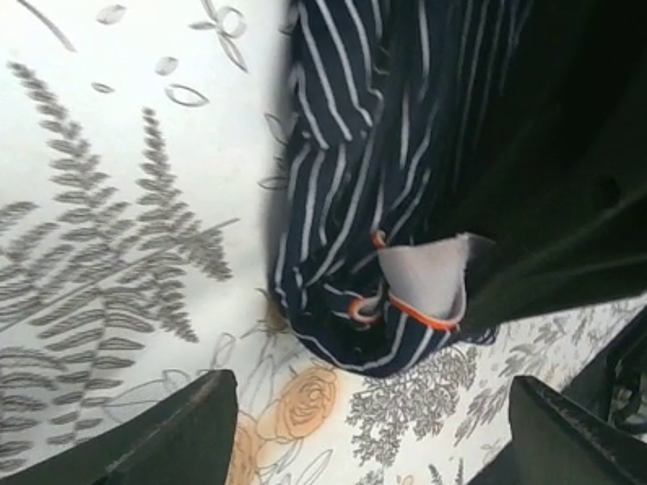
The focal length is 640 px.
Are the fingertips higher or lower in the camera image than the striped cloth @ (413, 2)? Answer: lower
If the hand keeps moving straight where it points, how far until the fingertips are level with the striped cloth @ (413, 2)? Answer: 8.9 cm
